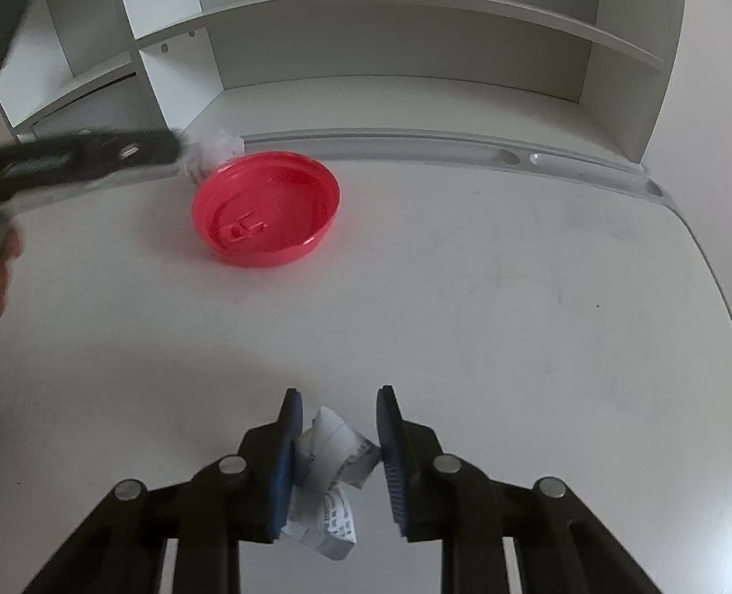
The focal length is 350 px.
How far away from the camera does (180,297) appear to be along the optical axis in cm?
18.2

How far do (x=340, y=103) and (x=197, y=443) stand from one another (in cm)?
32.7

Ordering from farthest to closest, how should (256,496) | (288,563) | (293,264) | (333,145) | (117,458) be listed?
(333,145)
(293,264)
(117,458)
(288,563)
(256,496)

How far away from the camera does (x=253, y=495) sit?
0.219ft

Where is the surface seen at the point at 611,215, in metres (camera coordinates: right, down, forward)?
(0.190, -0.065, 0.214)

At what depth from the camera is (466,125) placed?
285 mm

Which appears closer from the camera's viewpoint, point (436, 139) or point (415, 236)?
point (415, 236)

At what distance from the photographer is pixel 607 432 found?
128mm

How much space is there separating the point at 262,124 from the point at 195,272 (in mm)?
188

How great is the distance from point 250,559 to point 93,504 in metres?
0.09

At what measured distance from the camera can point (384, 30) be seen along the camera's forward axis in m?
0.32

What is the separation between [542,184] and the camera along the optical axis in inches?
9.16

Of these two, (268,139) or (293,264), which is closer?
(293,264)

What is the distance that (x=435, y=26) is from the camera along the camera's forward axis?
0.31 metres

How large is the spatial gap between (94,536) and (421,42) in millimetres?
470

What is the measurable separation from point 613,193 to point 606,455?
21.7 centimetres

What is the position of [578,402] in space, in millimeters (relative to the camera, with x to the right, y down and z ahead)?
(102, 48, 138)

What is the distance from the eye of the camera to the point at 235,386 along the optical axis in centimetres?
15.1

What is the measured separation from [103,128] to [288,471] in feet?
1.41

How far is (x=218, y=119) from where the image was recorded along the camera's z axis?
322 mm

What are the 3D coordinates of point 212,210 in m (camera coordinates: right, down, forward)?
(-0.092, -0.054, 0.191)

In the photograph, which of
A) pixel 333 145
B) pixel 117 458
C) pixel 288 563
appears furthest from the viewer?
pixel 333 145

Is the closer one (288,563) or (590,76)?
(288,563)
